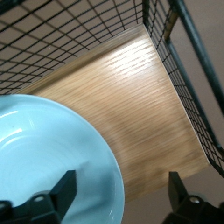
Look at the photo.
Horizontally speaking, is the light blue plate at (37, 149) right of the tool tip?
no
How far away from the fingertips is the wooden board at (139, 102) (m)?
around 0.071 meters
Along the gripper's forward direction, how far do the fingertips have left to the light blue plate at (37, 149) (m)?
around 0.012 meters
